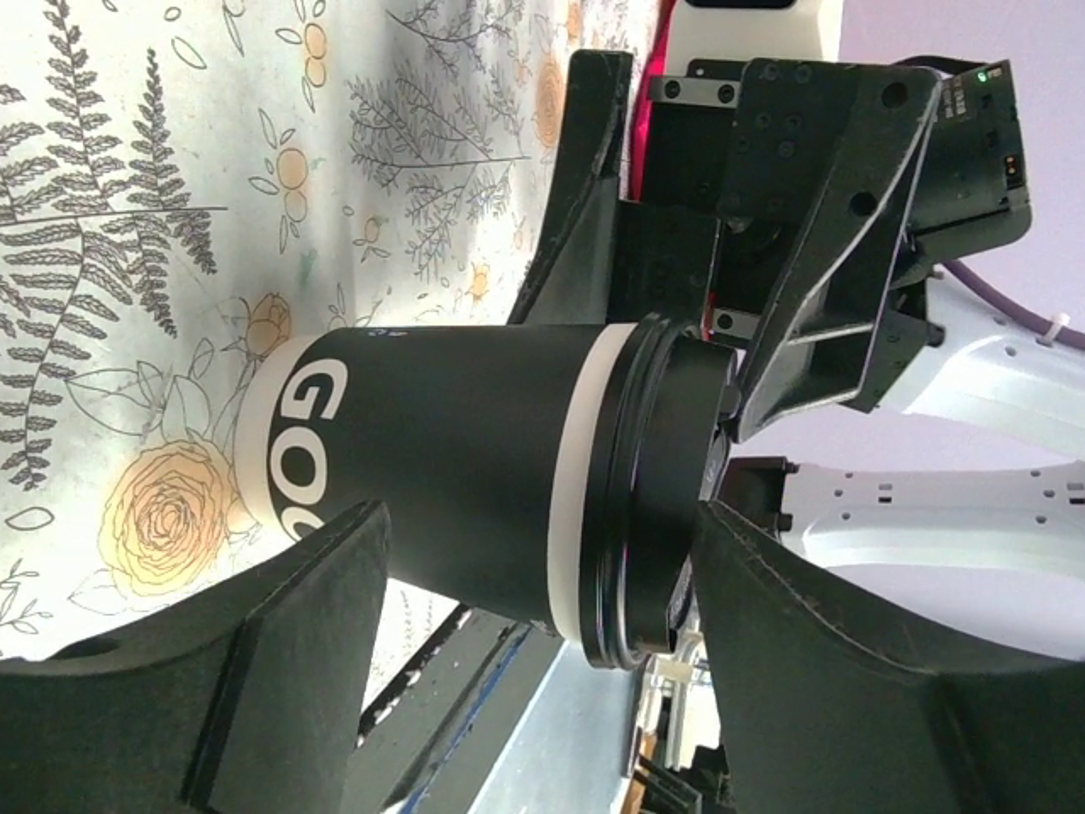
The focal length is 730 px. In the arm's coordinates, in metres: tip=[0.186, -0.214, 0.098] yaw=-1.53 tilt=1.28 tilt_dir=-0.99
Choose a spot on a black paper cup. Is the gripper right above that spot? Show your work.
Black paper cup: pixel (529, 440)
Going straight down, the gripper lands at: (540, 506)
Offset right in the image ≈ 0.008 m
Offset up in the image ≈ 0.011 m
Image right, in the arm's axes = (cos(yaw), sin(yaw)) = (cos(-1.53), sin(-1.53)) = (0.041, -0.999)
Image up, in the arm's axes = (-sin(yaw), cos(yaw)) = (0.999, 0.041)
Move = offset right * image right + offset up * image up = 0.008 * (0.041, -0.999) + 0.011 * (0.999, 0.041) = (0.011, -0.008) m
Target = tip + move = (0.186, -0.214) + (0.011, -0.008) = (0.197, -0.222) m
Length of the move = sqrt(0.011^2 + (-0.008)^2) = 0.014 m
Lined up (within 0.02 m)? 0.014 < 0.02, so yes
